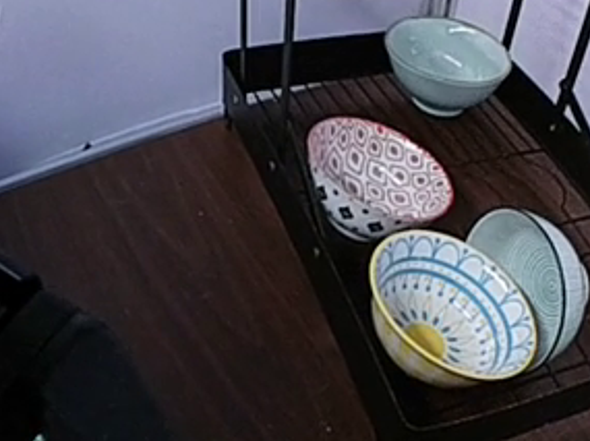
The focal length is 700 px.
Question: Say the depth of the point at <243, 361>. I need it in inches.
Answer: 19.1 in

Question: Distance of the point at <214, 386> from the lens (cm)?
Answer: 47.0 cm

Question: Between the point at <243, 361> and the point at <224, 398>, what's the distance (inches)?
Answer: 1.3 in

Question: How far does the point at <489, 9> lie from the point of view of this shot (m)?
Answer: 0.780 m

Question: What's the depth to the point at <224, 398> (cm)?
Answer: 46.3 cm

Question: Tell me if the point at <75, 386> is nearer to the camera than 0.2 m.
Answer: Yes

